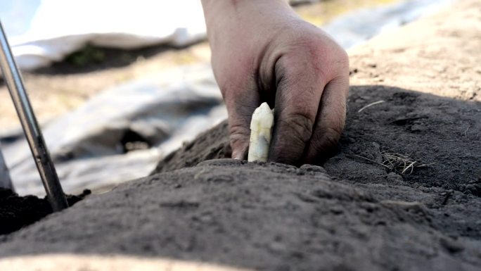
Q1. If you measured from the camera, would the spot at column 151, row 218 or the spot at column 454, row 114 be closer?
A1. The spot at column 151, row 218.

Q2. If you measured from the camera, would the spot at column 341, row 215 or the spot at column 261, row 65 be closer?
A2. The spot at column 341, row 215.

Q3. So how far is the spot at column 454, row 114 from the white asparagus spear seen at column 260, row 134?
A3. Approx. 20.3 centimeters.

